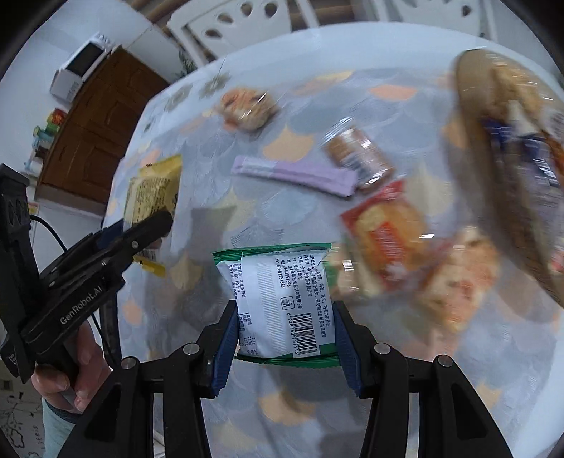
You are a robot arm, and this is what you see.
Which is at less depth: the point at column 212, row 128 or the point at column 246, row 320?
The point at column 246, row 320

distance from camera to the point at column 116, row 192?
37.0 cm

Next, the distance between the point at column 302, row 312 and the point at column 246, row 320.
2.7 cm

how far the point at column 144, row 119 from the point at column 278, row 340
60.6 cm

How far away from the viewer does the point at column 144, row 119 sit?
44.0 cm

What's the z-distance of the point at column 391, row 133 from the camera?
18.1 cm

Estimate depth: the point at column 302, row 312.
9.9 cm

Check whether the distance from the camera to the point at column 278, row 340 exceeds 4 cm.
Yes

